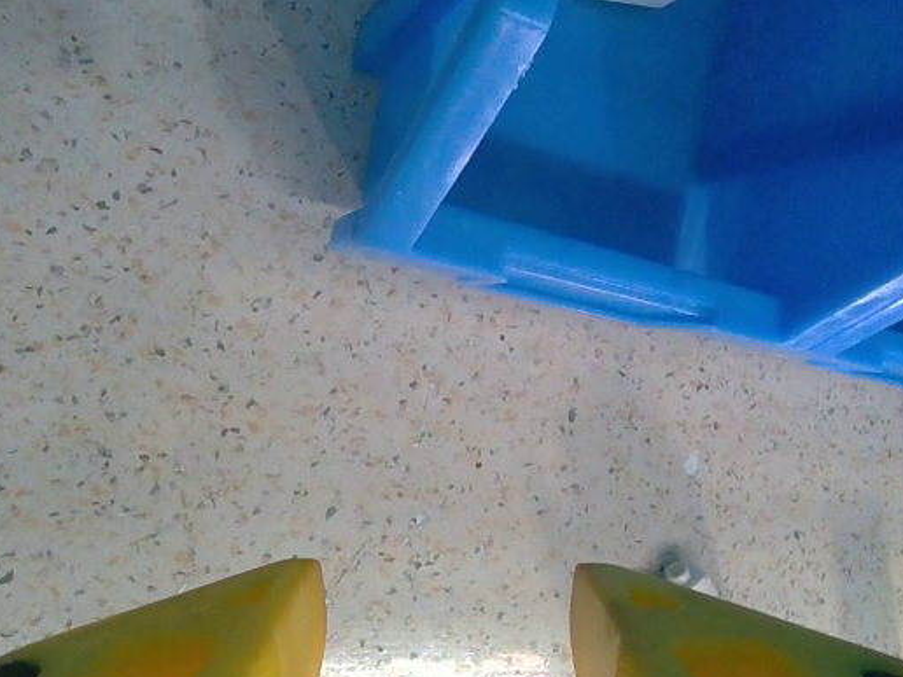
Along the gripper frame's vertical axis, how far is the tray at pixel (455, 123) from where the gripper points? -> Up 0.052 meters
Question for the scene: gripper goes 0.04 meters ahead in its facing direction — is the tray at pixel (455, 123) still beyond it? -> Yes
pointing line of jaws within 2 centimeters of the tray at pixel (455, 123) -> No
